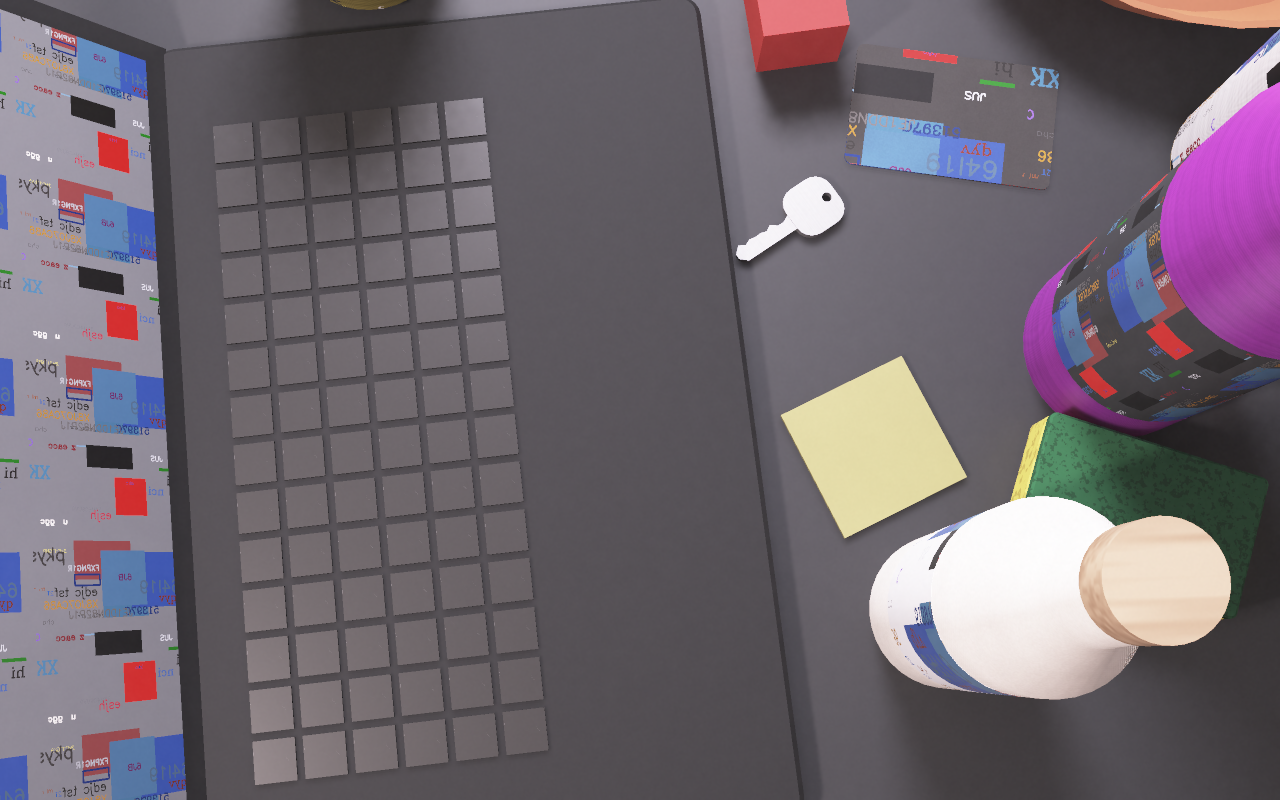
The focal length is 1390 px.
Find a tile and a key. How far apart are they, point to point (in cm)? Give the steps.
Tile: at (873, 446), depth ≈ 55.9 cm
Key: at (799, 216), depth ≈ 57.5 cm
Difference in the image plane ≈ 9.9 cm
Depth difference = 57.5 - 55.9 = 1.6 cm
Straight-line distance = √(difference in the image plane² + depth difference²) = √(9.9² + 1.6²) = 10.0 cm
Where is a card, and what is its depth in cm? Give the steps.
Pixel: (952, 116)
Opposite edges: (851, 103), (1053, 130)
Size in the image = √((1053 - 851)² + (130 - 103)²) = 204 px
Physical size ≈ 8.6 cm
Depth = focal length × physical size / size in the image = 1390 × 8.6 / 204 = 58.6 cm
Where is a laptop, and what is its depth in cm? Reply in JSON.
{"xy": [378, 419], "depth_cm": 54.9}
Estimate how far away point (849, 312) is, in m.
0.572
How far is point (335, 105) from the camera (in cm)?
57.4
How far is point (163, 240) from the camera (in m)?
0.558
